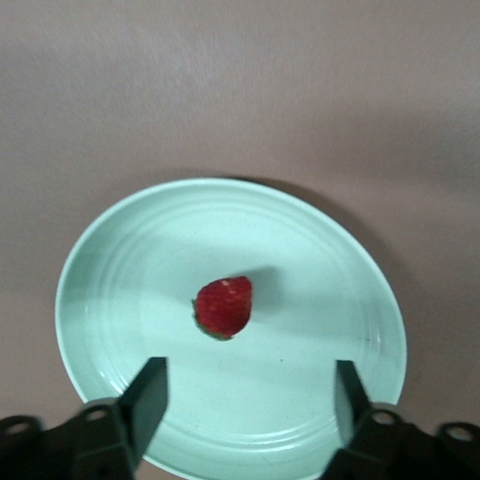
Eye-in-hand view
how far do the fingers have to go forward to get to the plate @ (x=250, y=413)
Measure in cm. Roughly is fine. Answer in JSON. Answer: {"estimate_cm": 8}
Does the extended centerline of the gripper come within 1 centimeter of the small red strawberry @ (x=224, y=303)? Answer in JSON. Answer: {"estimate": false}
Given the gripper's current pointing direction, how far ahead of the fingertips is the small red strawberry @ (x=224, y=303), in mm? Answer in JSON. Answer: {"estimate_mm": 32}
